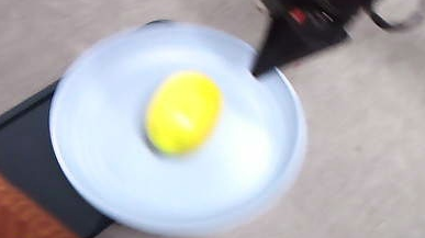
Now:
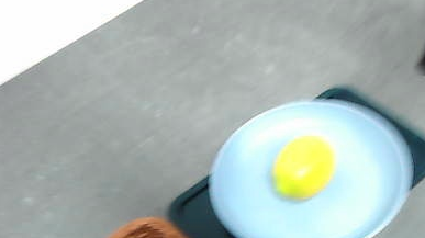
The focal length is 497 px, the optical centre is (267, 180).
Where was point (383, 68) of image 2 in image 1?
[206, 5]
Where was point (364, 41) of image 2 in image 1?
out of view
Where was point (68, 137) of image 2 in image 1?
out of view
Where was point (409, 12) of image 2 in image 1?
out of view
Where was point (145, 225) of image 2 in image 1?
out of view
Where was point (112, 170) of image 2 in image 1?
out of view
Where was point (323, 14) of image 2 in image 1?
out of view
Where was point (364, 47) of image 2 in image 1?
out of view
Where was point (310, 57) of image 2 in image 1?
out of view
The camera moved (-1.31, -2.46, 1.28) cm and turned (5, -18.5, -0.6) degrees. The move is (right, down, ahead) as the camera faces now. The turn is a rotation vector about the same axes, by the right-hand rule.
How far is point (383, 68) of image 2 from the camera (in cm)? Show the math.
Same point in image 1: (206, 5)
Lens distortion: small
Corrected for the turn = (206, 5) rotated by (-5, 18.5, 0.6) degrees = (369, 51)
Disparity in y = 51 - 68 = -17 px
Pixels from centre = 51 - 180 = -129 px
Depth = (focal length × move down - pixels from centre × move ahead) / disparity = (497 × (-2.46) - (-129) × 1.28) / (-17) = (-1222.62 - (-165.12)) / (-17) = -1057.5 / (-17) = 62.2 cm
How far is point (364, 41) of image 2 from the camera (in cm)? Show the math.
Same point in image 1: out of view, so can't triangulate
Depth ≈ 66.4 cm
